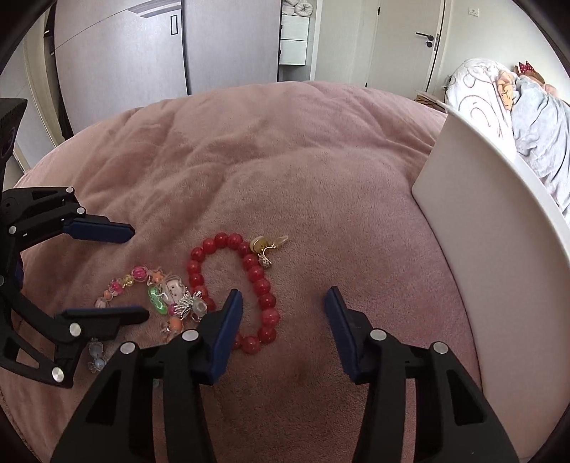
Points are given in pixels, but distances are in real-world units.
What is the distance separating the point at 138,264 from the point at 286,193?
121 millimetres

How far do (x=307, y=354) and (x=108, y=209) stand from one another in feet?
0.64

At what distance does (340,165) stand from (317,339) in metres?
0.15

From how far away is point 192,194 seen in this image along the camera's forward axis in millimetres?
161

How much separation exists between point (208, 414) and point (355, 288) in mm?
111

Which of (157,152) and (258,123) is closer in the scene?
(157,152)

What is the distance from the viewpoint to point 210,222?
0.497ft

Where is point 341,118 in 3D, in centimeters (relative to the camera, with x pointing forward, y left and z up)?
(23.5, -7.0, 14.5)

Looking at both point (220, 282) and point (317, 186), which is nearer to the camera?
point (220, 282)

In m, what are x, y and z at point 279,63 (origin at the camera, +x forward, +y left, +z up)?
(1.143, 0.038, 1.174)

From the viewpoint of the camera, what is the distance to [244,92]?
0.895 feet

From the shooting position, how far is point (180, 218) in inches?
5.86

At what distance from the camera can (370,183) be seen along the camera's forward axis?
18.2 centimetres

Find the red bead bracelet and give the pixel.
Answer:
(249, 284)

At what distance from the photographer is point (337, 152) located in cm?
20.8

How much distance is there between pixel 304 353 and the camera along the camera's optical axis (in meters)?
0.10

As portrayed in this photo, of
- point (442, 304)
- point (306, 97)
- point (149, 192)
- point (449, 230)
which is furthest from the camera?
point (306, 97)

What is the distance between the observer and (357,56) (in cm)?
158.6
